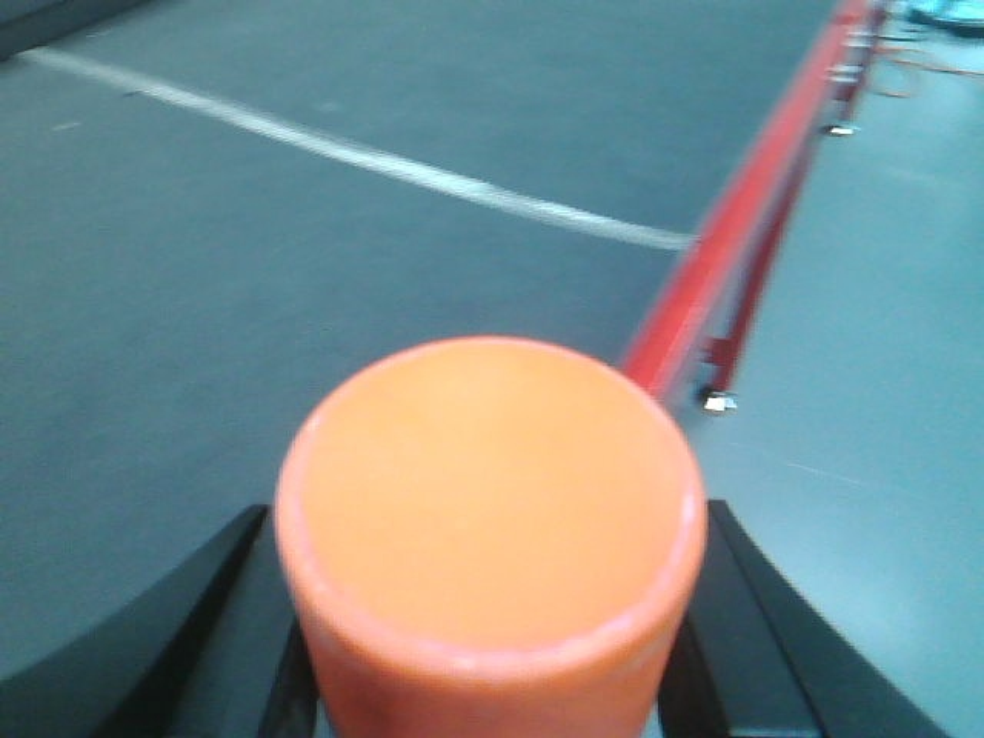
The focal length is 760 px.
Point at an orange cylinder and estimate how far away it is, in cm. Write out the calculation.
Pixel: (489, 492)
Edges: (277, 537), (704, 537)
Size in pixels = 704 − 277 = 427 px
Physical size ≈ 4.7 cm
Distance = focal length × physical size / size in pixels = 760 × 4.7 / 427 = 8.4 cm
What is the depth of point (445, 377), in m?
0.100
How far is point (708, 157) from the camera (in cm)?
74.6
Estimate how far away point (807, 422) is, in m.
1.867
